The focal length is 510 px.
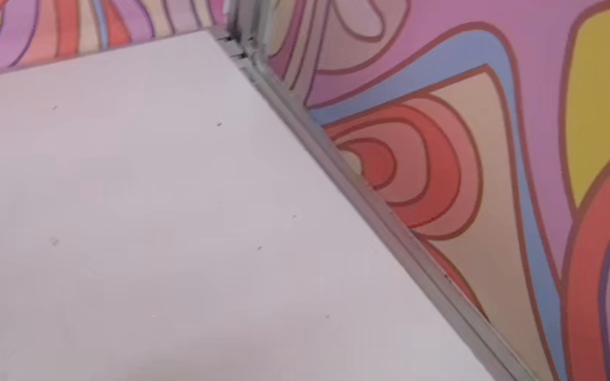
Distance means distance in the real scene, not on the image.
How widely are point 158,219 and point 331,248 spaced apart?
0.118m

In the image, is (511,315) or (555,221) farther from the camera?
(511,315)

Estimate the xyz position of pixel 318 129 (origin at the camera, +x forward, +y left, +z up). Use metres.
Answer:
(0.507, -0.007, 0.051)

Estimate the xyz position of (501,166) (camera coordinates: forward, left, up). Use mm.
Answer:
(363, -120, 11)

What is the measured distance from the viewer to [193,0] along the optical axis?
51.5 cm

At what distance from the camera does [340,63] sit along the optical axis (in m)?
0.473

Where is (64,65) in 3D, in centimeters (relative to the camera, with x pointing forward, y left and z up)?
(42.1, 20.9, 10.1)

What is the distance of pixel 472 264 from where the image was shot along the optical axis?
399 millimetres

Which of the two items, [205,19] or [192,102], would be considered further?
[205,19]

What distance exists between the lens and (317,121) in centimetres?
52.0

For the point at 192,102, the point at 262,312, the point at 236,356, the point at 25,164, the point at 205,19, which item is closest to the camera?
the point at 236,356

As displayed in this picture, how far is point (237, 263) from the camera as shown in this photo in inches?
12.73

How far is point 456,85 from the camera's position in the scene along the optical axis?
0.378 metres

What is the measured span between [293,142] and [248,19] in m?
0.183

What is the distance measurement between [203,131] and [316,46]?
0.149 m

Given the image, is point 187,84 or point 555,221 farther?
point 187,84

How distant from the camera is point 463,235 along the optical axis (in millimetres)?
400

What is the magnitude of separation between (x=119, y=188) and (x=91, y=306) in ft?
0.307

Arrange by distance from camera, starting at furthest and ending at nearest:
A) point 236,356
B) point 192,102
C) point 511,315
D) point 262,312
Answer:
point 192,102
point 511,315
point 262,312
point 236,356

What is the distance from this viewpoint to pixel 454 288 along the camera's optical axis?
40.9 centimetres

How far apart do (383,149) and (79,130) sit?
24.8 centimetres

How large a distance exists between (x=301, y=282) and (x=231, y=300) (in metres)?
0.048

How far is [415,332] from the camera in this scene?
0.320 metres
